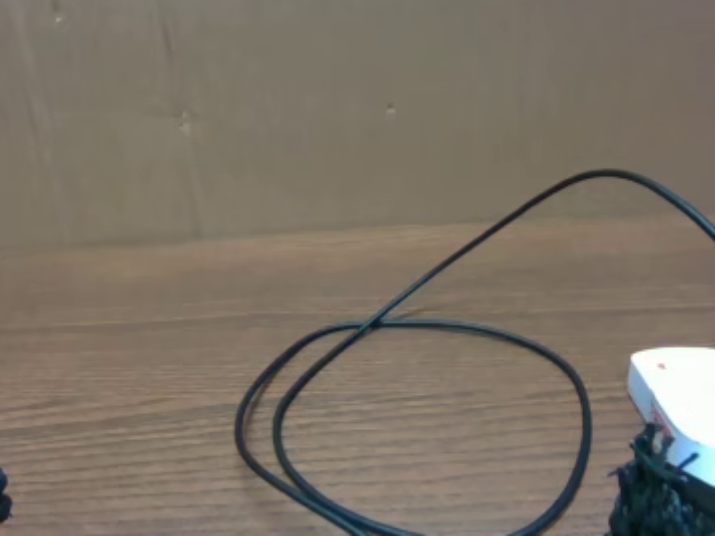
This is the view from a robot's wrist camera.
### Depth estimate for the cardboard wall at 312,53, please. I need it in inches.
22.6 inches.

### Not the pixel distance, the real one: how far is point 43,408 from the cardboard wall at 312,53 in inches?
14.4 inches.

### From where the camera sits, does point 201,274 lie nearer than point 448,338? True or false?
False.

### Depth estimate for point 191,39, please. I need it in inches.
22.4 inches.

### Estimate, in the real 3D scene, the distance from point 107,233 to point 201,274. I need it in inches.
5.7 inches.

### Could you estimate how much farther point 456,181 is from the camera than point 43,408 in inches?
7.9 inches.

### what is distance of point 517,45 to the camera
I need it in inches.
22.2 inches.

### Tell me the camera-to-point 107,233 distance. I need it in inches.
25.8 inches.

